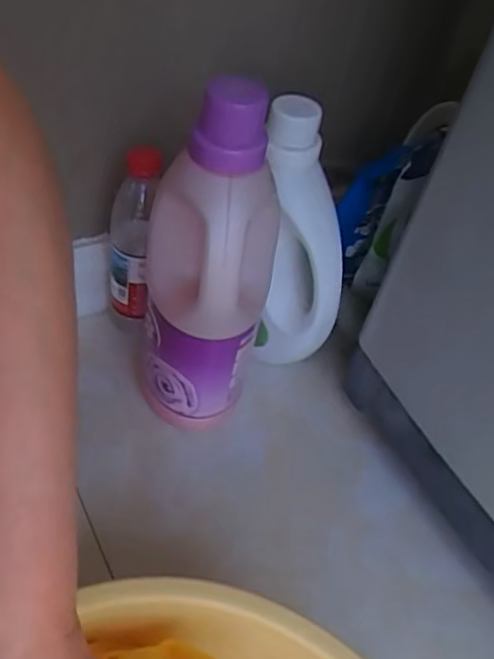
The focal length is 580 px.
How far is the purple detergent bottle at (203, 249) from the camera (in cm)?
50.7
